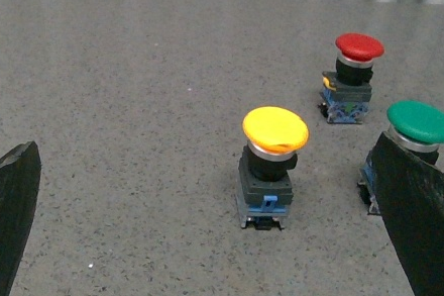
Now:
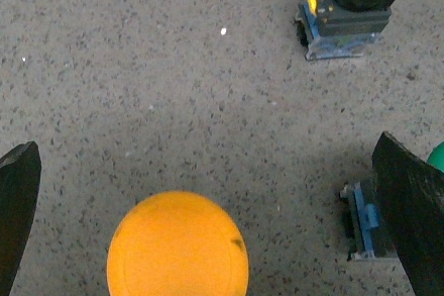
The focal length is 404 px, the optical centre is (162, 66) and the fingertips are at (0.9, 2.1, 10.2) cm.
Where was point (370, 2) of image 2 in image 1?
[358, 76]
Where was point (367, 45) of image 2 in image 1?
[363, 115]
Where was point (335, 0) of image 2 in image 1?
[339, 80]
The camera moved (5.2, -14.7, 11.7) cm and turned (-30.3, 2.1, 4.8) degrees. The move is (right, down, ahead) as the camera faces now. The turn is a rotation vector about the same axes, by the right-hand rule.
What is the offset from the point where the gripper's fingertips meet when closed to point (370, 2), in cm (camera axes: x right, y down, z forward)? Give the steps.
Match in image 1: (358, 76)
Lens distortion: small
Corrected for the turn = (358, 76) rotated by (30.3, -2.1, -4.8) degrees = (358, -174)
Shift in y = -174 - 2 = -176 px
Pixels from centre = -174 - 66 = -240 px
Depth = (focal length * move down - pixels from centre * move ahead) / shift = (404 * (-14.7) - (-240) * 11.7) / (-176) = (-5938.8 - (-2808)) / (-176) = -3130.8 / (-176) = 17.8 cm
Right of the camera = (x - centre x) * depth / focal length = (370 - 162) * 17.8 / 404 = 9.2 cm
Down from the camera = (y - centre y) * depth / focal length = (2 - 66) * 17.8 / 404 = -2.8 cm
From the fingertips = (right, down, depth) - fingertips = (9.2, -2.8, 17.8) - (0.9, 2.1, 10.2) = (8.3, -4.9, 7.6) cm
Between the fingers? no
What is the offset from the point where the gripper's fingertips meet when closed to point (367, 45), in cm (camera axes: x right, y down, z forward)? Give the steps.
Match in image 1: (363, 115)
Lens distortion: small
Corrected for the turn = (363, 115) rotated by (30.3, -2.1, -4.8) degrees = (356, -126)
Shift in y = -126 - 45 = -171 px
Pixels from centre = -126 - 66 = -192 px
Depth = (focal length * move down - pixels from centre * move ahead) / shift = (404 * (-14.7) - (-192) * 11.7) / (-171) = (-5938.8 - (-2246.4)) / (-171) = -3692.4 / (-171) = 21.6 cm
Right of the camera = (x - centre x) * depth / focal length = (367 - 162) * 21.6 / 404 = 11.0 cm
Down from the camera = (y - centre y) * depth / focal length = (45 - 66) * 21.6 / 404 = -1.1 cm
From the fingertips = (right, down, depth) - fingertips = (11.0, -1.1, 21.6) - (0.9, 2.1, 10.2) = (10.1, -3.2, 11.4) cm
Between the fingers? no
